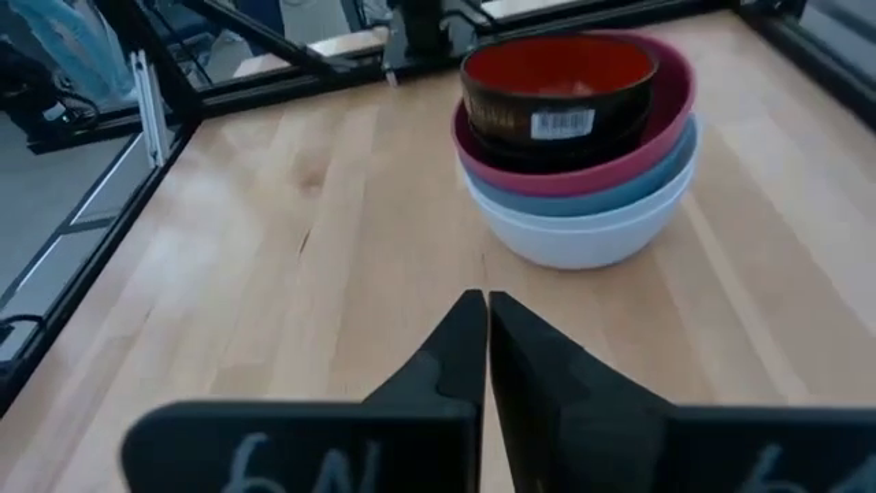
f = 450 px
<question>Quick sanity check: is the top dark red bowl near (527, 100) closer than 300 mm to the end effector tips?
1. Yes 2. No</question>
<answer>1.</answer>
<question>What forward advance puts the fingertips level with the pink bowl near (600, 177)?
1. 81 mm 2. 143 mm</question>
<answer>2.</answer>
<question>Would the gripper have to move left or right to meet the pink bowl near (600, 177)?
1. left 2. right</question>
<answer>2.</answer>
